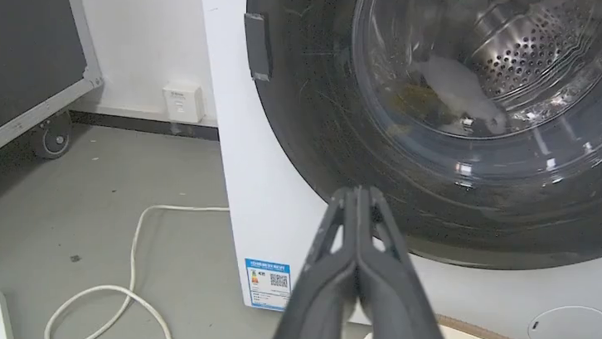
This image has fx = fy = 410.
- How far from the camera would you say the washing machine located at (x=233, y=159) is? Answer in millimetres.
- 520 millimetres
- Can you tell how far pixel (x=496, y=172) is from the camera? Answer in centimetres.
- 43.3 centimetres
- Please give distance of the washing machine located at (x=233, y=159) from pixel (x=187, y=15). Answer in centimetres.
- 65.0 centimetres
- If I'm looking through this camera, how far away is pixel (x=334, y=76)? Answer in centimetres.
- 42.0 centimetres
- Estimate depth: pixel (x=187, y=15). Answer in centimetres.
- 102.7 centimetres
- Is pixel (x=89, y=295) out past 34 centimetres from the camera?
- yes
